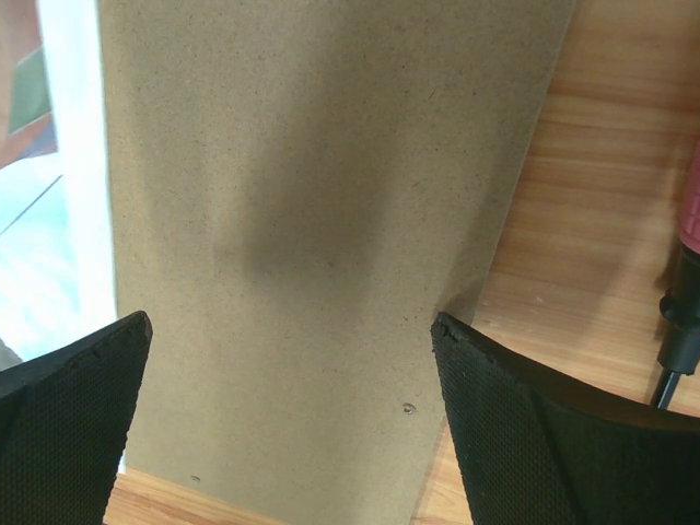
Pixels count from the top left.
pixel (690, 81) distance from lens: 4 inches
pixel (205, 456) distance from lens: 9 inches
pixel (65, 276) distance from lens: 7 inches
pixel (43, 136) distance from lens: 6 inches
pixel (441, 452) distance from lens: 8 inches
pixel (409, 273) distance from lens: 6 inches
